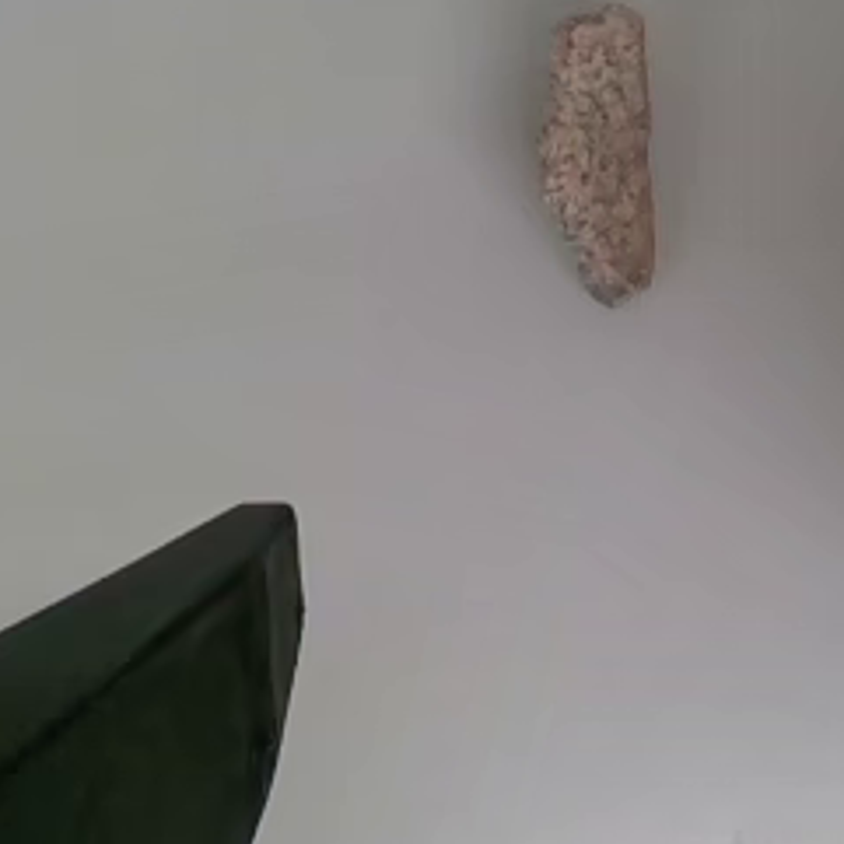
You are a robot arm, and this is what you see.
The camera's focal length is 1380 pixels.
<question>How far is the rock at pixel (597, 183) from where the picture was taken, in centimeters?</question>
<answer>32.2 centimeters</answer>
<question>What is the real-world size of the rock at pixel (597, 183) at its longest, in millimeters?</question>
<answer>67 millimeters</answer>
